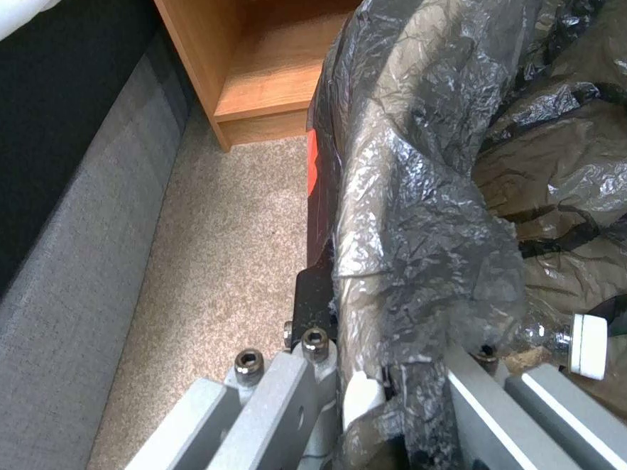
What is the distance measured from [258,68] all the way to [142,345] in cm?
41.7

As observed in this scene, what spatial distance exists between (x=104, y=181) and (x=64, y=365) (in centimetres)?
19.7

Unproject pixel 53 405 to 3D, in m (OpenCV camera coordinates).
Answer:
(-0.313, 0.154, 0.419)

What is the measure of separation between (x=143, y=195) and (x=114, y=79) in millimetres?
151

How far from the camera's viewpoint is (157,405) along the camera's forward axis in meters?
0.482

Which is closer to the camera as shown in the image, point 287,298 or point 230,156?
point 287,298

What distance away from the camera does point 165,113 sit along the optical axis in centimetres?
67.2

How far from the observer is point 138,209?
0.584m

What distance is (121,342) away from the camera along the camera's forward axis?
531 mm

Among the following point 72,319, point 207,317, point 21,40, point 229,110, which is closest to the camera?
point 21,40

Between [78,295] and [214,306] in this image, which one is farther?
[214,306]

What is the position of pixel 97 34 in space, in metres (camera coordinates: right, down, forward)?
(-0.290, -0.203, 0.464)

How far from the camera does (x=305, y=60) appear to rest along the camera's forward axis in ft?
2.079

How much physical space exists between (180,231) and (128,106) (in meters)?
0.175

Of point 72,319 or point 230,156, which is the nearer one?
point 72,319

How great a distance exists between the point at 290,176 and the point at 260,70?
17.4 cm

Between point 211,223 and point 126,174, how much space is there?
144 millimetres

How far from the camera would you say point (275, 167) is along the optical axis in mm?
629

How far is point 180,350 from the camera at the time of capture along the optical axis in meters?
0.510

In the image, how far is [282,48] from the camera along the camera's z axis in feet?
2.201

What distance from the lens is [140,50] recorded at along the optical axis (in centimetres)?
55.3

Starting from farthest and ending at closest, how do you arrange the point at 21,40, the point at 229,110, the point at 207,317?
the point at 229,110, the point at 207,317, the point at 21,40

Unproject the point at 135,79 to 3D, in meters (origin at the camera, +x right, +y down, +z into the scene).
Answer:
(-0.304, -0.200, 0.589)
